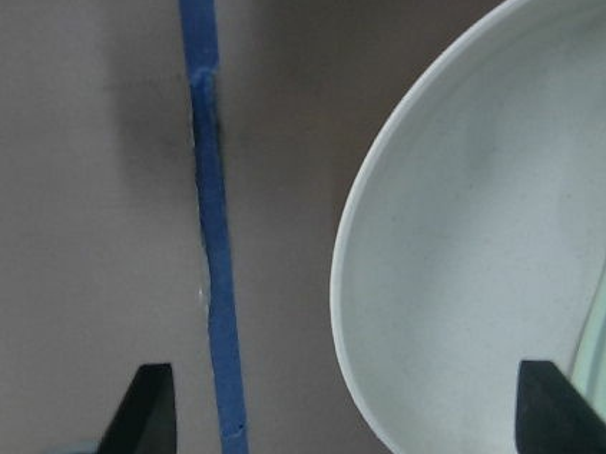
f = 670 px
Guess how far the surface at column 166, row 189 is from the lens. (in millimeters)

Around 208 mm.

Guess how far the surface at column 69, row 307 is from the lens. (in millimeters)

Around 221 mm.

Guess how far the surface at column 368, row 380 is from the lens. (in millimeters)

Around 217 mm.

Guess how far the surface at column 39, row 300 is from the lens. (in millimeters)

Around 219 mm.

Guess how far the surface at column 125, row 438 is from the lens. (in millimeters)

Around 115 mm.

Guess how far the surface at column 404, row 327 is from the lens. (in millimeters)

Around 232 mm.

